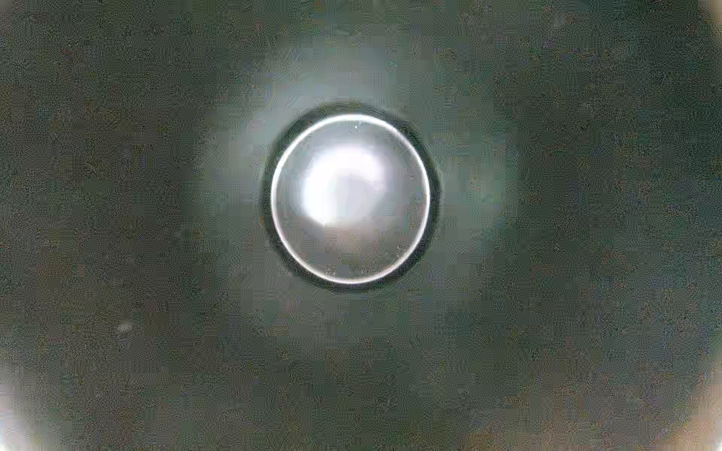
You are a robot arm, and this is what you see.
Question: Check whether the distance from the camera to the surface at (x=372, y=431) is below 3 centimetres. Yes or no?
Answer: No

